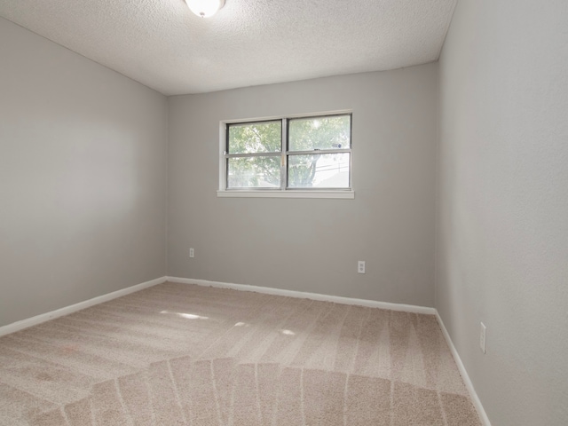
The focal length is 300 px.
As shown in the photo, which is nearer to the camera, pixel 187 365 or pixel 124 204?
pixel 187 365

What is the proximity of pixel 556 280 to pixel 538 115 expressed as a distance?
1.72 feet

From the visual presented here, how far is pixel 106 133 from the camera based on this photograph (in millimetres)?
3164

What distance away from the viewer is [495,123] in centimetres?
133

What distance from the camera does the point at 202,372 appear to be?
185 cm

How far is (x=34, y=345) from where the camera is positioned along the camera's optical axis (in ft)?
7.16

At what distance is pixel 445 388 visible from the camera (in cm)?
171

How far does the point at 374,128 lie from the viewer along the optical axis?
3.08m

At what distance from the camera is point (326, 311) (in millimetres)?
2941

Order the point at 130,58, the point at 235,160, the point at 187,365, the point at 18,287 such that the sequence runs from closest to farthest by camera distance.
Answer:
the point at 187,365
the point at 18,287
the point at 130,58
the point at 235,160

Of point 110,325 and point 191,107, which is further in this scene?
point 191,107

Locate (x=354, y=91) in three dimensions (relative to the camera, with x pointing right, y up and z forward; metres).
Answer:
(0.75, 1.29, 3.15)

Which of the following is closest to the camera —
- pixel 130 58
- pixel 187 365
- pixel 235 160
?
pixel 187 365

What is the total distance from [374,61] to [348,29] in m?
0.63

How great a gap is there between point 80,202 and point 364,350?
9.61 feet

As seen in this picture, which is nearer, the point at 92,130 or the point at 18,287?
the point at 18,287

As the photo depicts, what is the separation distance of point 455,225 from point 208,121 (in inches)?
120

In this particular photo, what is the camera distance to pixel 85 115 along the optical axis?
2947mm

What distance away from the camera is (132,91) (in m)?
3.47

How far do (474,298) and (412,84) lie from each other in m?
2.21

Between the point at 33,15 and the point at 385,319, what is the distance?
3857 mm

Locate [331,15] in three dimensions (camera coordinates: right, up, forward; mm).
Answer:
(356, 1482, 2217)

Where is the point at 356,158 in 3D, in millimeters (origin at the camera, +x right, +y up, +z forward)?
(771, 582, 3148)
